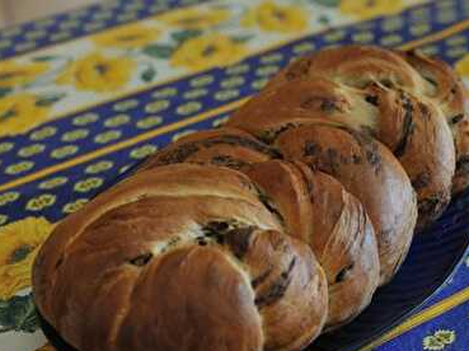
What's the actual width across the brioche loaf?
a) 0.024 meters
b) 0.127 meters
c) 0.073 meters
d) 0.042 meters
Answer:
b)
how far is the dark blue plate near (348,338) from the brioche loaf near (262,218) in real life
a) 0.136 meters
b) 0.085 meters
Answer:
b)
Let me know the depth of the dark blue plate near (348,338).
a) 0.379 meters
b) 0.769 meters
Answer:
b)
